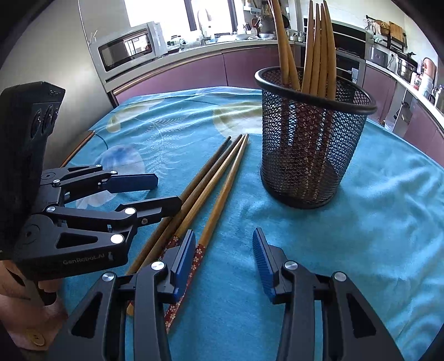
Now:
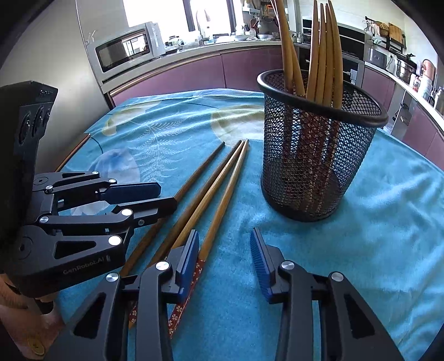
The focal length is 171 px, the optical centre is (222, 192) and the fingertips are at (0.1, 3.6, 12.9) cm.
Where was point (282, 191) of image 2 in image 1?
[280, 180]
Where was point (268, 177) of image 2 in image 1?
[267, 168]
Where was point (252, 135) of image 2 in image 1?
[253, 129]
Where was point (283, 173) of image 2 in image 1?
[280, 162]
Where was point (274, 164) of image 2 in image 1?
[272, 154]
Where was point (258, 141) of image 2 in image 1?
[258, 135]
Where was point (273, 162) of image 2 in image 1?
[271, 154]
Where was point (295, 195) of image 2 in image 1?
[293, 183]
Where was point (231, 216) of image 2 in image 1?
[232, 204]
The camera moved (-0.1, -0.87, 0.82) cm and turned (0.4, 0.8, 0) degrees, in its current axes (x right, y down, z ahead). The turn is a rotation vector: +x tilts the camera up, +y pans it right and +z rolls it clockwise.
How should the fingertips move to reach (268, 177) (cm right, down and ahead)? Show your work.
Match in image 1: (267, 168)
Lens distortion: small
Corrected for the turn = (267, 168) rotated by (-0.4, -0.8, 0) degrees = (264, 169)
Shift in y = 169 - 177 = -8 px, too small to triangulate
Depth by eye ≈ 13.5 cm
Right of the camera = (x - centre x) * depth / focal length = (268 - 222) * 13.5 / 171 = 3.6 cm
Down from the camera = (y - centre y) * depth / focal length = (177 - 192) * 13.5 / 171 = -1.2 cm
From the fingertips = (right, down, depth) - fingertips = (3.6, -1.2, 13.5) - (0.1, 3.6, 12.9) = (3.5, -4.8, 0.6) cm
Between the fingers? no
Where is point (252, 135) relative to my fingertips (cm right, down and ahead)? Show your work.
Match in image 1: (253, 129)
Lens distortion: small
Corrected for the turn = (253, 129) rotated by (-0.4, -0.8, 0) degrees = (250, 131)
Shift in y = 131 - 135 = -4 px, too small to triangulate
Depth by eye ≈ 20.9 cm
Right of the camera ≈ 3.8 cm
Down from the camera ≈ -7.3 cm
From the fingertips = (right, down, depth) - fingertips = (3.8, -7.3, 20.9) - (0.1, 3.6, 12.9) = (3.7, -10.9, 8.0) cm
Between the fingers? no
